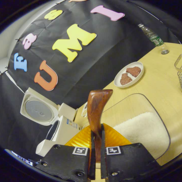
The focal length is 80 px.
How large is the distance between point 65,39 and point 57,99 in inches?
27.66

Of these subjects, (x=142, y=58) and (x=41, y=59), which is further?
(x=41, y=59)

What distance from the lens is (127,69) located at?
0.469 m

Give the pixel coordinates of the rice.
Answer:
[143, 129]

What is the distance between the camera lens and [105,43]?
54.1 cm

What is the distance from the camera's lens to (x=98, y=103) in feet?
0.321

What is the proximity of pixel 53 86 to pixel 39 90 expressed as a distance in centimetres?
21.7

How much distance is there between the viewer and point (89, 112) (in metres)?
0.104

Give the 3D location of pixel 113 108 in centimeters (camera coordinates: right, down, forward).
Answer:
(10.9, 9.4, 37.3)

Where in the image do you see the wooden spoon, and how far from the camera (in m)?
(96, 108), 0.100 m

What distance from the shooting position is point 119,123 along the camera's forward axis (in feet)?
0.871

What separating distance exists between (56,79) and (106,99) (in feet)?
2.485

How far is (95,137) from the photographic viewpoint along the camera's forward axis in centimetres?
10.9

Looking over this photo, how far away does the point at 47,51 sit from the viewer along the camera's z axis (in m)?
0.627

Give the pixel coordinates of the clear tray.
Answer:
[162, 126]

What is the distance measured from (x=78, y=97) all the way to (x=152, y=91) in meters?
0.688

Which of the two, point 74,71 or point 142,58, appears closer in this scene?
point 142,58

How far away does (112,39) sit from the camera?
0.510m

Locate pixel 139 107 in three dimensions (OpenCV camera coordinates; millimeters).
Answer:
(173, 64, 244)

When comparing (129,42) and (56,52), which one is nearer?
(129,42)
